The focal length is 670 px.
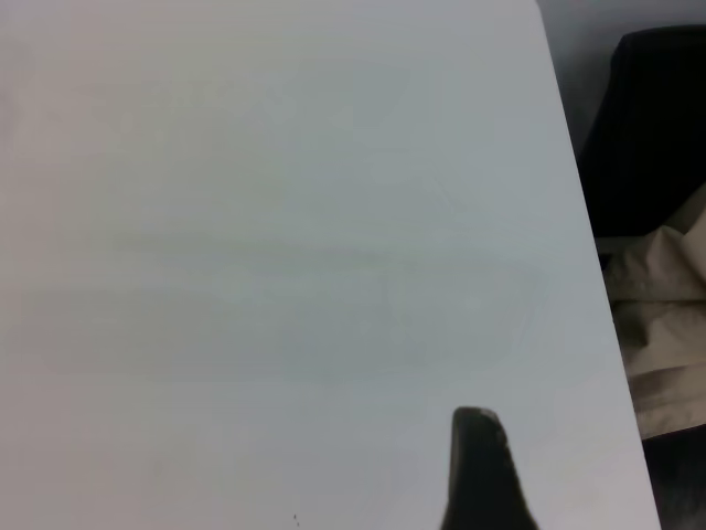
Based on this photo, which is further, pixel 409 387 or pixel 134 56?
pixel 134 56

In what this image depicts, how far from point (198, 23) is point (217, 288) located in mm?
276

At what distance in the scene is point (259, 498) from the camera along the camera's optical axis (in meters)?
0.412

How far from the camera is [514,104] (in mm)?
610

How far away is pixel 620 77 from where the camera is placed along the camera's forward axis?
0.878 m

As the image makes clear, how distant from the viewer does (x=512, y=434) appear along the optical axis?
0.452 meters

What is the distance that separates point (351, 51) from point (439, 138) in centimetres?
12.3

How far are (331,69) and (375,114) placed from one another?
0.063 m

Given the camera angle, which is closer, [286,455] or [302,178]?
[286,455]

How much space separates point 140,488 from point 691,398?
56.8 cm

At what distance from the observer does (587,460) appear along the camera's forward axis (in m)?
0.450

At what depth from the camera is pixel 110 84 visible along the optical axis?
56.5 cm

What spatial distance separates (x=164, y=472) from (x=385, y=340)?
0.555 feet

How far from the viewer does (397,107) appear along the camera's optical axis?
592mm

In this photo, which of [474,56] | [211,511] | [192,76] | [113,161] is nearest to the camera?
[211,511]

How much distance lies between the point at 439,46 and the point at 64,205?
365 mm

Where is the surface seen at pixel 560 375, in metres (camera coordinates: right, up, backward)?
(0.152, -0.075, -0.479)

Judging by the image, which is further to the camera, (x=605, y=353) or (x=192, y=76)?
(x=192, y=76)

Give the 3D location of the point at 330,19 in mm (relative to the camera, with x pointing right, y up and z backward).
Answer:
(-16, 238, -639)

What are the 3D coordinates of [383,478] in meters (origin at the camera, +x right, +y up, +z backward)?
(0.023, -0.132, -0.427)

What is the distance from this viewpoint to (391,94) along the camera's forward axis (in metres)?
0.599

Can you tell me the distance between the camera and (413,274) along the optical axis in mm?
508

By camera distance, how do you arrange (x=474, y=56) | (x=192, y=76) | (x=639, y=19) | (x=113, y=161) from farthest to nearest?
(x=639, y=19) → (x=474, y=56) → (x=192, y=76) → (x=113, y=161)
